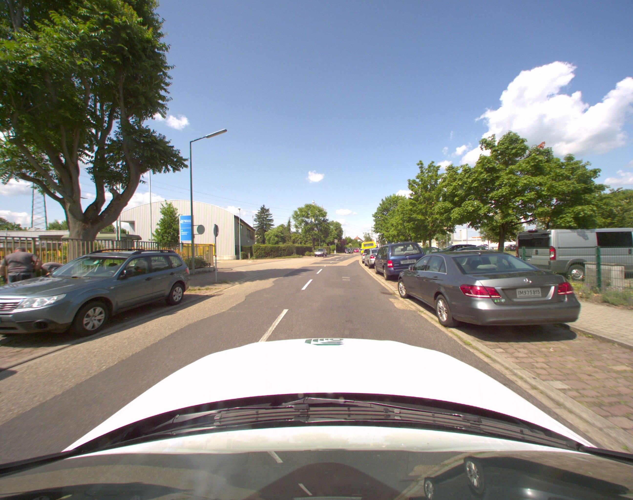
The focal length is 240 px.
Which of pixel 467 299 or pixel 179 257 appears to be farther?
pixel 179 257

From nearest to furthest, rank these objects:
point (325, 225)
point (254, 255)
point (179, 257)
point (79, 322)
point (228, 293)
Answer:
point (79, 322) → point (179, 257) → point (228, 293) → point (254, 255) → point (325, 225)

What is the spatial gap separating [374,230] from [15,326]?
5215 centimetres

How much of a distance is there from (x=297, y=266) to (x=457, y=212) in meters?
12.5

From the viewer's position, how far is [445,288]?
4534mm

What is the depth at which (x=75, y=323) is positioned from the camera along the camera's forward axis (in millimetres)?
4431

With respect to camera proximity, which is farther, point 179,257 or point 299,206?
point 299,206

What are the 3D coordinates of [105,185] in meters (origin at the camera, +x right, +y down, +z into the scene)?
(-9.60, -2.77, 10.54)

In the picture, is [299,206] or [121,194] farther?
[299,206]

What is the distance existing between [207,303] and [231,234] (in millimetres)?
33340

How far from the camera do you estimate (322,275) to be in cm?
1322

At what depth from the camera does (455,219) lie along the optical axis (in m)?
12.7

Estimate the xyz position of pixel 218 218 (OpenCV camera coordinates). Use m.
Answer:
(-16.39, -4.69, 37.93)

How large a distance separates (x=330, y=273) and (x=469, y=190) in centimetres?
921

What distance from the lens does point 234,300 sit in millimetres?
7268

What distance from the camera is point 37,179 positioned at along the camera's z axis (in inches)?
366

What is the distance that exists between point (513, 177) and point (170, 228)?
1139 inches

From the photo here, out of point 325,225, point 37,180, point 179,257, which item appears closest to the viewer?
point 179,257

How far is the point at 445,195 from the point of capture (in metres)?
13.6

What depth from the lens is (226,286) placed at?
10.6 m

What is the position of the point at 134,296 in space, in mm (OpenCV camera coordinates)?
(-4581, 1159, 5811)

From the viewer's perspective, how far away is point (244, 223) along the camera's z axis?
4932 cm

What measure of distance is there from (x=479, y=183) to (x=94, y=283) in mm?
14474
